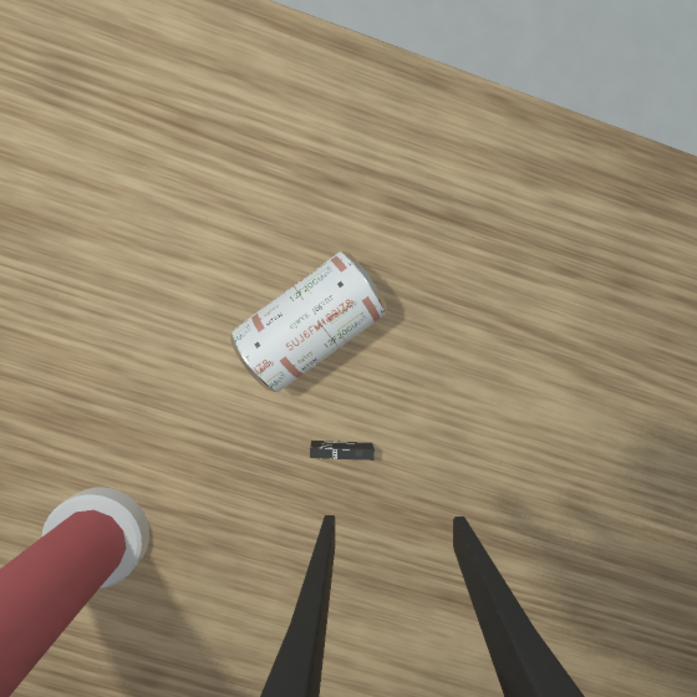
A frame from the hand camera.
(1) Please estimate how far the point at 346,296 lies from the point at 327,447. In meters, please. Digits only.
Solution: 0.142
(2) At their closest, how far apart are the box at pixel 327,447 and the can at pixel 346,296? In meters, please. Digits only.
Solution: 0.060
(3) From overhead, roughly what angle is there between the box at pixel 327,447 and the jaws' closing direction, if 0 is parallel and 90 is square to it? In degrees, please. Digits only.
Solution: 3
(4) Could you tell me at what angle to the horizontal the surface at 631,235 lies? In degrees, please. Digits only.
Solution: 0
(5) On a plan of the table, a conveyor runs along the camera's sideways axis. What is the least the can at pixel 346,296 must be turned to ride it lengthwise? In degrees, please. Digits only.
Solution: 36
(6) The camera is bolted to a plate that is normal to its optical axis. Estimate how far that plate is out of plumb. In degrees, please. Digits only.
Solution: 85
